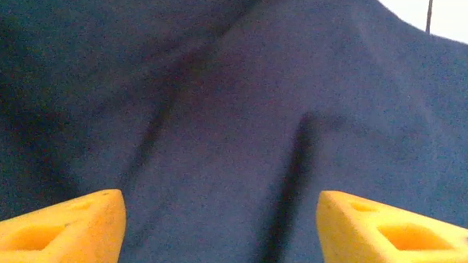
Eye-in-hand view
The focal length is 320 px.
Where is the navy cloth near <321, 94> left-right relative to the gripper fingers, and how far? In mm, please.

That's 66 millimeters to the right.

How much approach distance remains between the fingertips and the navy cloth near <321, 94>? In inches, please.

About 4.5 inches, forward only.

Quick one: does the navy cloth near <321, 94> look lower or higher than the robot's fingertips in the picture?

In the picture, the navy cloth near <321, 94> appears higher than the robot's fingertips.

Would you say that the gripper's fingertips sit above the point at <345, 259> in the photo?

Yes.

